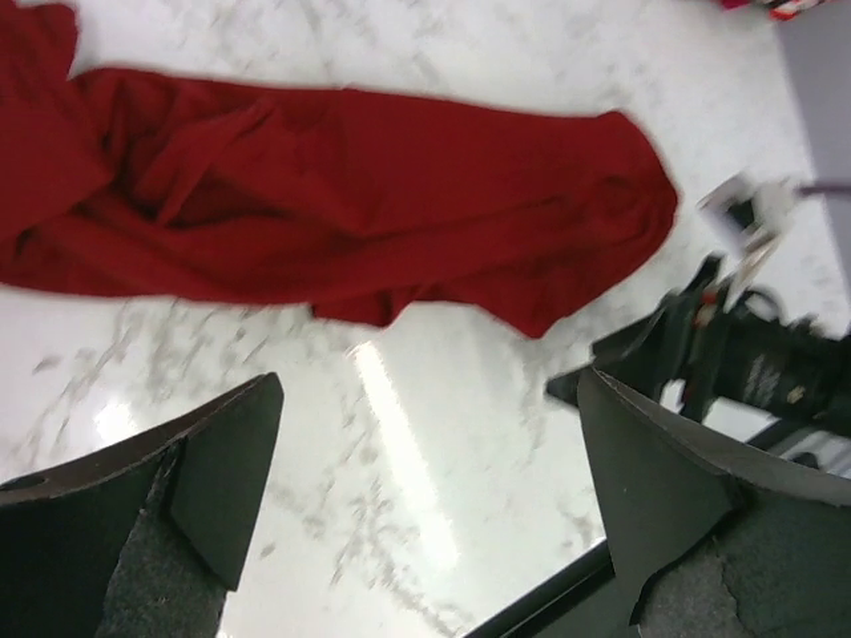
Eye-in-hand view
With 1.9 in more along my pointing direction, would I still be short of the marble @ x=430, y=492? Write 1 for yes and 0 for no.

1

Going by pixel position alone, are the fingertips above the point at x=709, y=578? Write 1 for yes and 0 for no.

1.

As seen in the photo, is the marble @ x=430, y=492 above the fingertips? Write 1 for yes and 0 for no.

0.

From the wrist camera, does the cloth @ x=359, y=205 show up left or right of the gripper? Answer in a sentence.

To line up with the cloth @ x=359, y=205, the gripper must shift left.

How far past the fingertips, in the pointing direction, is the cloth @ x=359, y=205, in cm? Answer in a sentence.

Along where the gripper points, the separation between its tips and the cloth @ x=359, y=205 is 21.0 cm.

